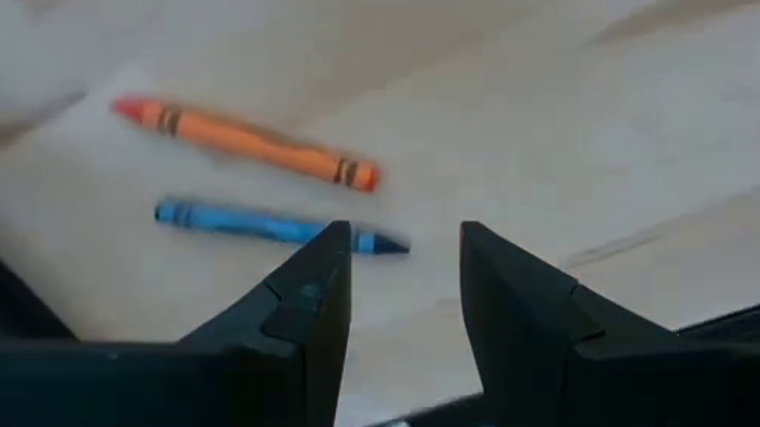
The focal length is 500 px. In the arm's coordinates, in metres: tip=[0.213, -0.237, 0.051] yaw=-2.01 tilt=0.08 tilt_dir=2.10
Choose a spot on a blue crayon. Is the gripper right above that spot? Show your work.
Blue crayon: pixel (190, 215)
Spot straight below the gripper: (403, 142)
Offset right in the image ≈ -0.078 m
Offset up in the image ≈ -0.030 m
Image right, in the arm's axes = (cos(yaw), sin(yaw)) = (cos(-2.01), sin(-2.01)) = (-0.425, -0.905)
Image up, in the arm's axes = (-sin(yaw), cos(yaw)) = (0.905, -0.425)
Move = offset right * image right + offset up * image up = -0.078 * (-0.425, -0.905) + (-0.030) * (0.905, -0.425) = (0.006, 0.083) m
Target = tip + move = (0.213, -0.237) + (0.006, 0.083) = (0.219, -0.154) m
Length of the move = sqrt(0.006^2 + 0.083^2) = 0.083 m
Lined up (within 0.02 m)? 0.083 >= 0.02, so no
